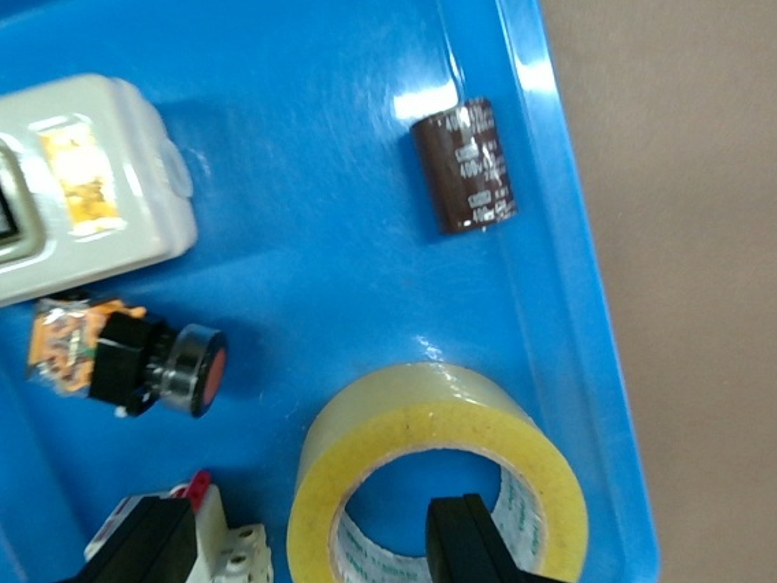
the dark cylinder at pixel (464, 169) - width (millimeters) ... 27
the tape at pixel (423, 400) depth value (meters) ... 0.188
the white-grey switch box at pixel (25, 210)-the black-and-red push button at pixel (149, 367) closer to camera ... white-grey switch box
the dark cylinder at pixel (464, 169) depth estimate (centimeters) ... 18.3
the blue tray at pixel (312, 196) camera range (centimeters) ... 20.8
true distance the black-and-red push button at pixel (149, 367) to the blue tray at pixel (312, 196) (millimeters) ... 90
